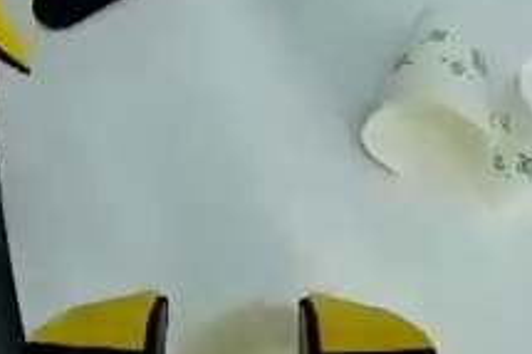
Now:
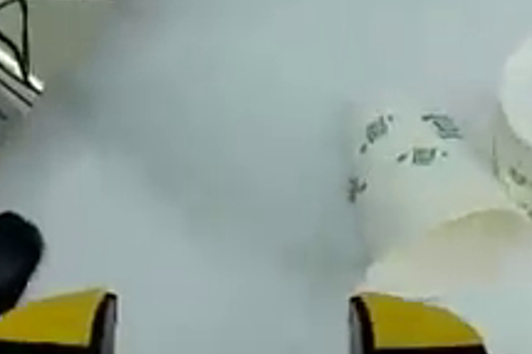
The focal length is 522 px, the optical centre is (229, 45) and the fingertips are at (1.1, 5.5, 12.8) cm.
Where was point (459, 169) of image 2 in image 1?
[473, 92]
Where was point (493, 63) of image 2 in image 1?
[530, 43]
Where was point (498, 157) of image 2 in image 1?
[500, 104]
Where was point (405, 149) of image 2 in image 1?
[448, 57]
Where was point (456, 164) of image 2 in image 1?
[473, 88]
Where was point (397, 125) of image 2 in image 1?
[451, 41]
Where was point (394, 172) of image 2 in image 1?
[435, 65]
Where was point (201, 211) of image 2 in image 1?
[279, 23]
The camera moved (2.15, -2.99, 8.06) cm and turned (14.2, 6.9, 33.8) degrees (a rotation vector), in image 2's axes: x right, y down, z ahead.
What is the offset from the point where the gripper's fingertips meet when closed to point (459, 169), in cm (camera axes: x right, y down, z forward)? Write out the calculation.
Same point in image 1: (473, 92)
Lens distortion: too large to triangulate
Depth ≈ 18.2 cm
Right of the camera ≈ 8.8 cm
Down from the camera ≈ 4.7 cm
Offset = (right, down, depth) - fingertips = (8.8, 4.7, 18.2) - (1.1, 5.5, 12.8) = (7.7, -0.8, 5.4) cm
Between the fingers? no
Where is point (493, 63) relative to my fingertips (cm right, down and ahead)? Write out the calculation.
Same point in image 1: (530, 43)
Lens distortion: too large to triangulate
Depth ≈ 26.5 cm
Right of the camera ≈ 14.7 cm
Down from the camera ≈ 1.0 cm
Offset = (right, down, depth) - fingertips = (14.7, 1.0, 26.5) - (1.1, 5.5, 12.8) = (13.6, -4.5, 13.7) cm
Between the fingers? no
